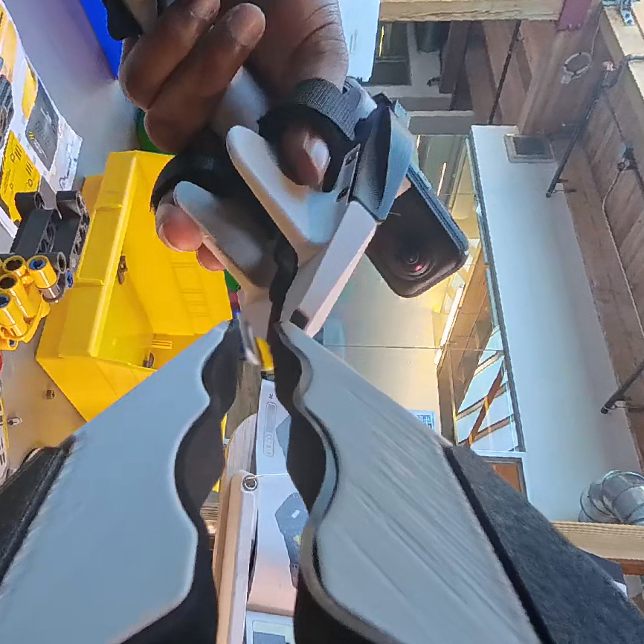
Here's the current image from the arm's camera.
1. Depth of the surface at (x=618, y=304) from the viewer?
about 522.3cm
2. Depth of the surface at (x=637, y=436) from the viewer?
about 451.0cm
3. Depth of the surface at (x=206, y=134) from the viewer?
about 24.0cm
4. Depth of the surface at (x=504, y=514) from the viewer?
about 8.3cm
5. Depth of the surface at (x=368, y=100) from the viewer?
about 26.6cm
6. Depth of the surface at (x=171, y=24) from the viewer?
about 22.0cm
